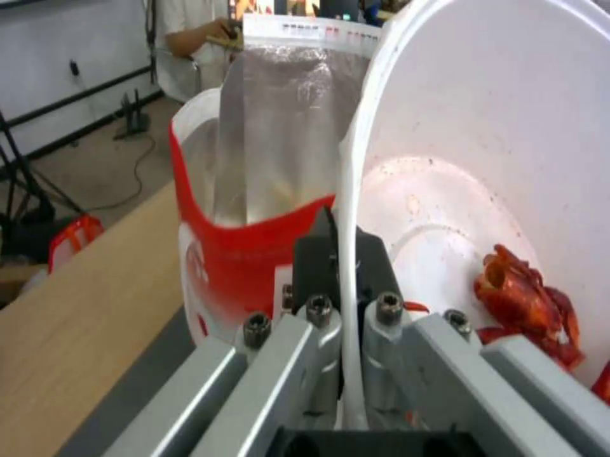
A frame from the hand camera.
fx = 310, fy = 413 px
The bowl at (508,114) lies at roughly 0.194 meters from the camera.
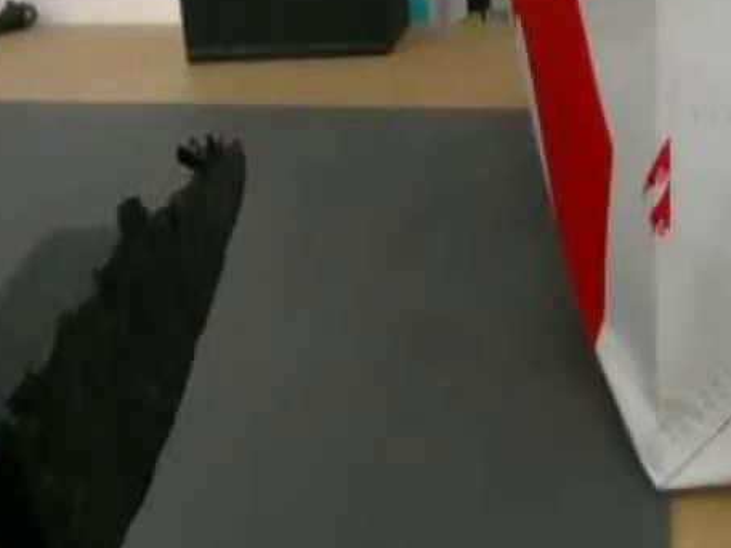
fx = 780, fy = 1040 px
The spot at (0,164) lies at roughly 0.602 meters from the camera.
